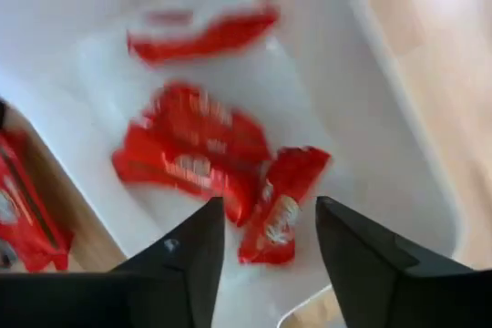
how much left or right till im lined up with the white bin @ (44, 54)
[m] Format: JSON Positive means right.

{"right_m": -0.128}

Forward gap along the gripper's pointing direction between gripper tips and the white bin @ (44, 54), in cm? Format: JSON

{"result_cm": 8.3}

